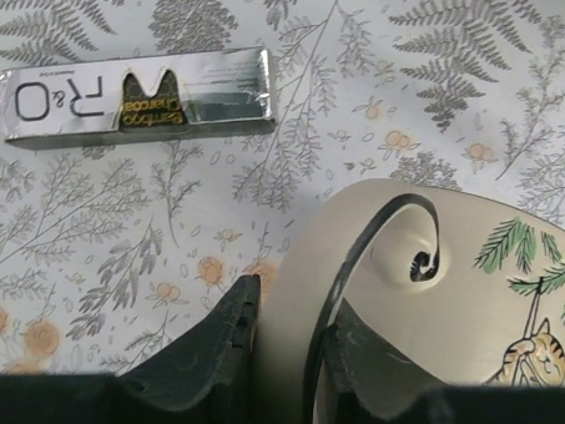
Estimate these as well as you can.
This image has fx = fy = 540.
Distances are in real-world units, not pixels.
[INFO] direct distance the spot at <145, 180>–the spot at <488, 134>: 25 centimetres
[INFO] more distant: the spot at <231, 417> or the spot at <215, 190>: the spot at <215, 190>
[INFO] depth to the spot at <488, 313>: 14 centimetres
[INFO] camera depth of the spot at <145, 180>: 40 centimetres
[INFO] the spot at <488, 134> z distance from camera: 38 centimetres
